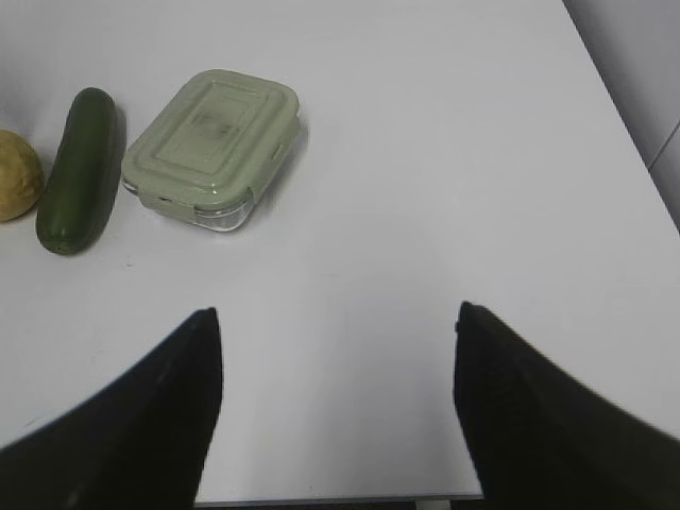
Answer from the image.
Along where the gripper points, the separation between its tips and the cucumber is 286 mm.
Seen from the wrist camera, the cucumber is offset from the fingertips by 196 mm to the left.
